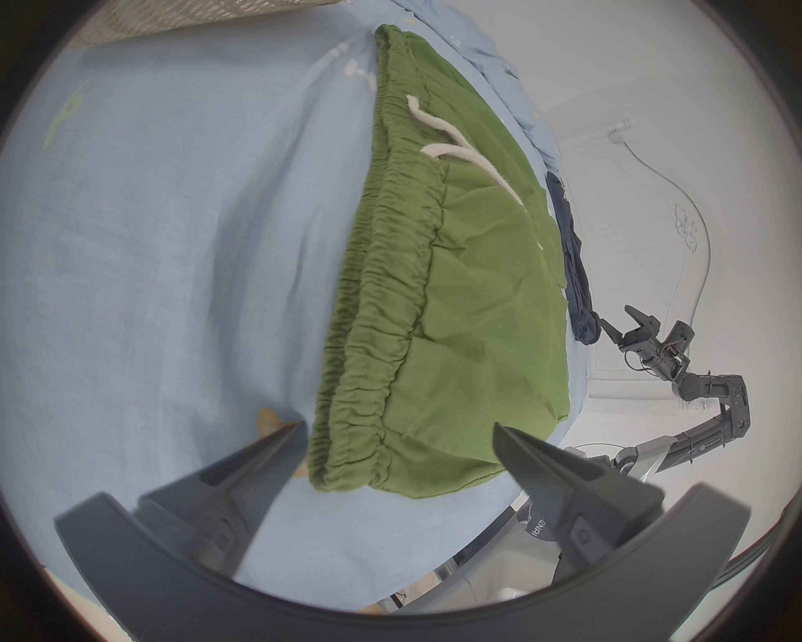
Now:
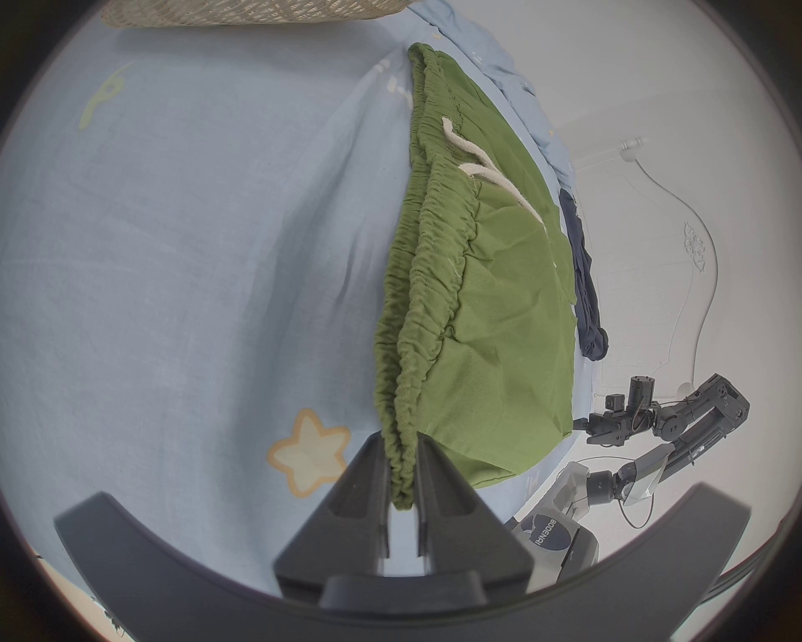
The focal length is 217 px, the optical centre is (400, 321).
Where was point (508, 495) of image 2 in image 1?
[503, 489]
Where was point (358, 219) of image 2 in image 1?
[309, 208]
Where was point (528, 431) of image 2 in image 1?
[516, 425]
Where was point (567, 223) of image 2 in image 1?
[555, 206]
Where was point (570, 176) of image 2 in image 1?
[557, 159]
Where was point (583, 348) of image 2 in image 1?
[575, 332]
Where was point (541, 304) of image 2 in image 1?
[522, 289]
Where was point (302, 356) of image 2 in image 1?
[250, 360]
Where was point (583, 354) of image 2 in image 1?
[575, 338]
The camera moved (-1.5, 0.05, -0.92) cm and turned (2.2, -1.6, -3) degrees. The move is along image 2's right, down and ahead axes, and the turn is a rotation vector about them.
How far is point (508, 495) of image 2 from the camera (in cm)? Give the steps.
Match in image 1: (503, 489)
Lens distortion: too large to triangulate
Estimated depth ≈ 18.0 cm
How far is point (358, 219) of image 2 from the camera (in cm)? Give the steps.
Match in image 1: (309, 208)
Lens distortion: too large to triangulate
Estimated depth ≈ 9.8 cm
